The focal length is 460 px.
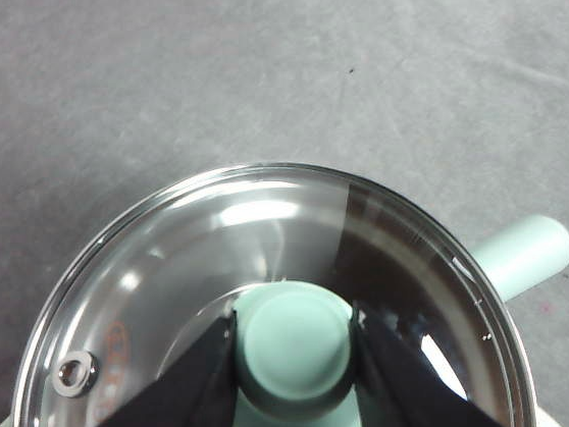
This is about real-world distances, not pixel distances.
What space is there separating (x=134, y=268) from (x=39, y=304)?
0.157 m

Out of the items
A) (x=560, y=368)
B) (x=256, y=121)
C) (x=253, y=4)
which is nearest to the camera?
(x=560, y=368)

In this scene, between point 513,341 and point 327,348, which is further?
point 513,341

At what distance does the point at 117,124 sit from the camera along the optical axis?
0.363 metres

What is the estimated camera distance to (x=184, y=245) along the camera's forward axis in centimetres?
18.1

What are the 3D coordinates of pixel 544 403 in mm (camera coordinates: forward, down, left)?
(311, 128, -175)

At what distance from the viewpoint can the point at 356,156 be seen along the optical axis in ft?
1.258

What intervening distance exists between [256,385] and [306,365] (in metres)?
0.012

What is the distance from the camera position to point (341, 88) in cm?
41.7

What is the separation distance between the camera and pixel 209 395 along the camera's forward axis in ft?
0.294

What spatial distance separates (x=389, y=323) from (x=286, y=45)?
0.324 metres

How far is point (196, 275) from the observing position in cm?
18.2

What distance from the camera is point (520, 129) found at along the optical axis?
0.425 metres

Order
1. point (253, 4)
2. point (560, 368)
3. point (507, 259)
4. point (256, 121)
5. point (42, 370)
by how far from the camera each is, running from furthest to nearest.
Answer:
1. point (253, 4)
2. point (256, 121)
3. point (560, 368)
4. point (507, 259)
5. point (42, 370)

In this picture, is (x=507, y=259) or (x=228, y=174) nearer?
(x=228, y=174)

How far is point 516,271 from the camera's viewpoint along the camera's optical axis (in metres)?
0.221

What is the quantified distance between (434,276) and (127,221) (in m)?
0.118

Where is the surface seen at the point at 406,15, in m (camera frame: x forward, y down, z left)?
(0.478, -0.205, -0.126)

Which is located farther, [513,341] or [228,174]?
[228,174]

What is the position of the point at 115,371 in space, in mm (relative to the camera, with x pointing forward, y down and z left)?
(161, 54, 58)

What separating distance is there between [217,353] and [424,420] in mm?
44

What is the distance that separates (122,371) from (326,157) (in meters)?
0.255

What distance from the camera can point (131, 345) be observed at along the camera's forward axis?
16.7 cm
